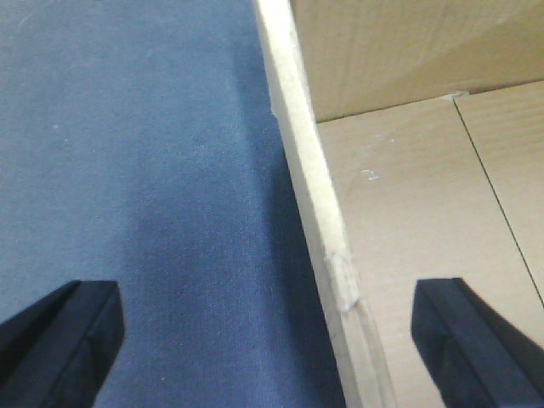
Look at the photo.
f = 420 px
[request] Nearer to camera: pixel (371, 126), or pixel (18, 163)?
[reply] pixel (371, 126)
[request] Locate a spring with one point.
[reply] I don't see a spring.
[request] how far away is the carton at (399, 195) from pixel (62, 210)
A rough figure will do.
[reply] 293 millimetres
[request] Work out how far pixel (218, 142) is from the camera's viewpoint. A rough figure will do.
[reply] 401 millimetres
